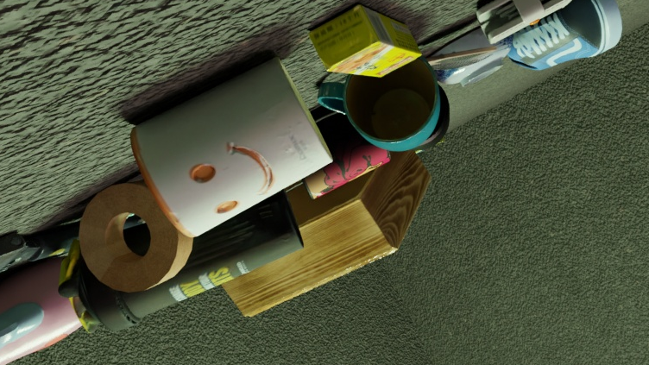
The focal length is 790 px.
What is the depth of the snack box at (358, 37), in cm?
56.9
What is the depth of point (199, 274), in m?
0.711
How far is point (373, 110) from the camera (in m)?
0.677
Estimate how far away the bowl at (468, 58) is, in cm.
90.0
